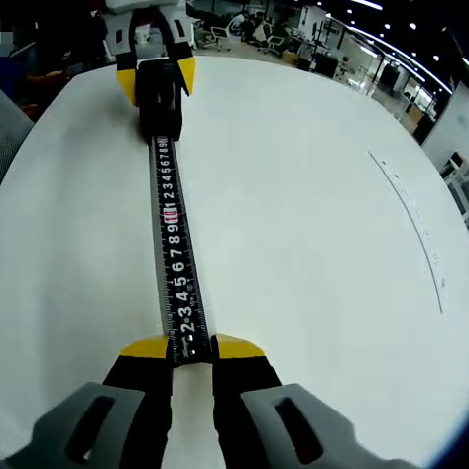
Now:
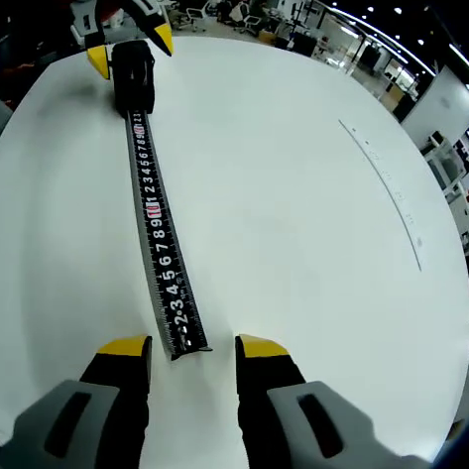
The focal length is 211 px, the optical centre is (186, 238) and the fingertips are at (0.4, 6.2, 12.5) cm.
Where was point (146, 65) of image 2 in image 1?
[174, 88]
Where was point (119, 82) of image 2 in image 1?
[144, 108]
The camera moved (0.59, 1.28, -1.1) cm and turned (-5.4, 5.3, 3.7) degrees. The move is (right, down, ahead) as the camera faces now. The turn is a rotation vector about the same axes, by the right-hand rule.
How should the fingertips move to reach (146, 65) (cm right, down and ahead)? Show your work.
In image 1: (174, 88)
Lens distortion: too large to triangulate
Estimated depth ≈ 16.6 cm
Right of the camera ≈ -4.3 cm
Down from the camera ≈ -18.5 cm
Offset = (right, down, depth) - fingertips = (-4.3, -18.5, 16.6) - (0.4, 6.2, 12.5) = (-4.7, -24.7, 4.1) cm
Between the fingers? no
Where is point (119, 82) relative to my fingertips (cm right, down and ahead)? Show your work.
In image 1: (144, 108)
Lens distortion: too large to triangulate
Estimated depth ≈ 18.3 cm
Right of the camera ≈ -7.7 cm
Down from the camera ≈ -17.8 cm
Offset = (right, down, depth) - fingertips = (-7.7, -17.8, 18.3) - (0.4, 6.2, 12.5) = (-8.1, -24.0, 5.8) cm
Between the fingers? no
